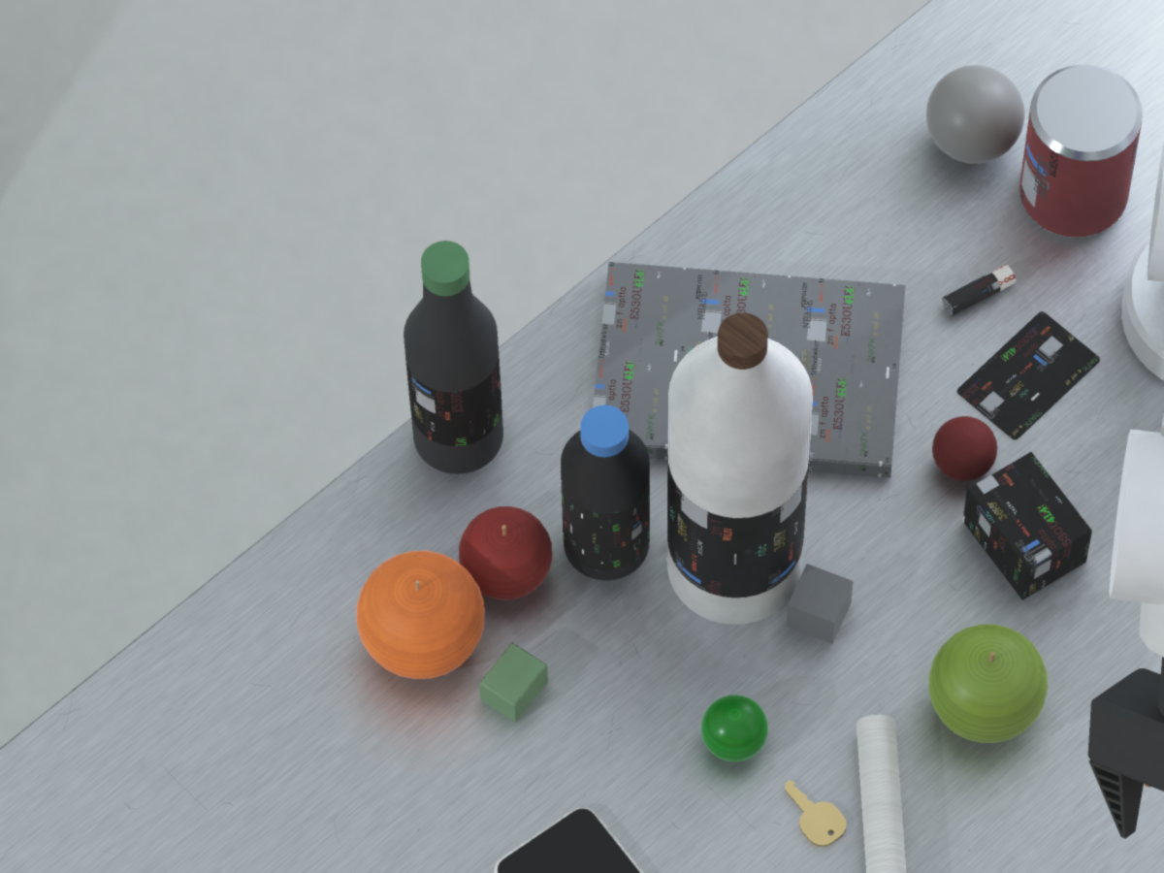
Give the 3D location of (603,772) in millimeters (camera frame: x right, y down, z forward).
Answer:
(14, 215, 3014)

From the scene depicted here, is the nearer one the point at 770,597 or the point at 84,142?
the point at 770,597

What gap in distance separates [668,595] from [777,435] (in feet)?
0.82

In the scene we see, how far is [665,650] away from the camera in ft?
10.02

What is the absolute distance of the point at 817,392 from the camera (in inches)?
122.81

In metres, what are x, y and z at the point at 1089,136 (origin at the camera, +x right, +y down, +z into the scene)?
(0.333, -0.197, 3.099)

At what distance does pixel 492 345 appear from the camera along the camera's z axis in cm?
299.7

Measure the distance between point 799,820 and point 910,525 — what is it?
224 mm

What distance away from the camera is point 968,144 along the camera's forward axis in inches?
124.91

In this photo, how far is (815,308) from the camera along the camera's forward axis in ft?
10.33

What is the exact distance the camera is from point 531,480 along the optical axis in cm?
311.1

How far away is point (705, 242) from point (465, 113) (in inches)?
46.27

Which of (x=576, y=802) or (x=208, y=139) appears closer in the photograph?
(x=576, y=802)

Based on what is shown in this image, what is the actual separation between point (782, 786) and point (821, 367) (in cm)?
29.6

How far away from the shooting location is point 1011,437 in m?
3.12

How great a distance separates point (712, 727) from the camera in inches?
117.63

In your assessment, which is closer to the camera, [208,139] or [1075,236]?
[1075,236]
